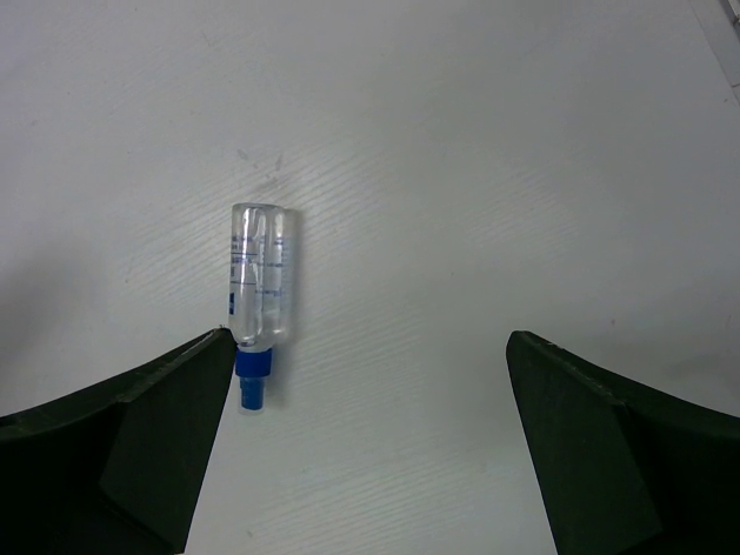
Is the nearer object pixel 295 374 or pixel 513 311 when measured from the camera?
pixel 513 311

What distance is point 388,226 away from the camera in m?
0.284

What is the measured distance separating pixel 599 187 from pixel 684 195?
0.141 ft

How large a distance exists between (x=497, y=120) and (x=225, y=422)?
0.855ft

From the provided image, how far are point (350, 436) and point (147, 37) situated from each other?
0.995ft

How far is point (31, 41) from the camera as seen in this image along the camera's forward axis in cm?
33.6

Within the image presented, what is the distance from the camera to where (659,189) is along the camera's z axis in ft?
0.822

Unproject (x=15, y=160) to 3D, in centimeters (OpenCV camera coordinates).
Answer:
(-26.7, -8.8, 34.4)

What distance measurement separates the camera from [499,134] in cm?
26.8

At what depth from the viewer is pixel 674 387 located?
0.829 feet

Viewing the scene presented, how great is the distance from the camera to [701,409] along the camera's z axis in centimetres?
8.2

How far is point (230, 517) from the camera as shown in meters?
0.317

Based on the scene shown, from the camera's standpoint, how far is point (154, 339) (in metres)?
0.324

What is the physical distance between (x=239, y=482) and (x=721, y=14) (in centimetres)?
39.7

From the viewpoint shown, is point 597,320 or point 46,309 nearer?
point 597,320

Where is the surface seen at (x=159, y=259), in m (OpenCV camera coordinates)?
(-0.147, -0.013, 0.321)

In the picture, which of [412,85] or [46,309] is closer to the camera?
[412,85]
